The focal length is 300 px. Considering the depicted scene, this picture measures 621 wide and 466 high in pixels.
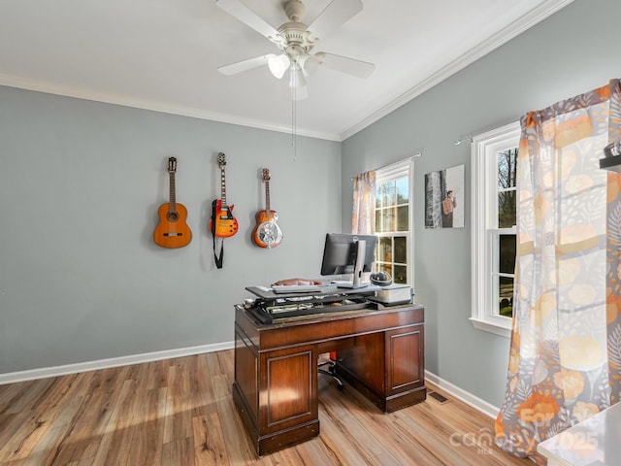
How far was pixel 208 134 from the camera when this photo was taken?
3551mm

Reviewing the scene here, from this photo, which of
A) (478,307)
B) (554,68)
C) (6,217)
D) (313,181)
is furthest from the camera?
(313,181)

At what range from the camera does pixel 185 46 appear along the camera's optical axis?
7.60 feet

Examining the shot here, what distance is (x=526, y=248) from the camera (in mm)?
1883

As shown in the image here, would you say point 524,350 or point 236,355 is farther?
point 236,355

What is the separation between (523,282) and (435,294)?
0.87 meters

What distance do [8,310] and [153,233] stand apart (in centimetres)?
139

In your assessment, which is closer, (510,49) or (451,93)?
(510,49)

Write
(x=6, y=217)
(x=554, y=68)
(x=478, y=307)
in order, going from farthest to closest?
1. (x=6, y=217)
2. (x=478, y=307)
3. (x=554, y=68)

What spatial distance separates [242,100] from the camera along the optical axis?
3215 millimetres

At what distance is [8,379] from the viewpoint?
2.75 metres

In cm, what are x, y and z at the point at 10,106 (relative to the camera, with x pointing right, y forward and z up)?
(-280, 279, 118)

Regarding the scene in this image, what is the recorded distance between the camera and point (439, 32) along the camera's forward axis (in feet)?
7.14

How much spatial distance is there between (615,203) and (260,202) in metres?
3.15

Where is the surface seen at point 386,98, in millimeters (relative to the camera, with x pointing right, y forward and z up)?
(797, 3141, 1407)

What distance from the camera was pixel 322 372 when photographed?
2.80 metres

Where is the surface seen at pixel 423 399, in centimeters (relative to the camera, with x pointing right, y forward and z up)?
(90, 238, -132)

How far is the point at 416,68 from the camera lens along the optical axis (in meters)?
2.62

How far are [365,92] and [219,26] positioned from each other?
1.54 meters

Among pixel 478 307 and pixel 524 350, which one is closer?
pixel 524 350

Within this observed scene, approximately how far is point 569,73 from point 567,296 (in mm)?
1291

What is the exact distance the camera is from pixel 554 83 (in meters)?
1.82

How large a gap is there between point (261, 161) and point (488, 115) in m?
2.52
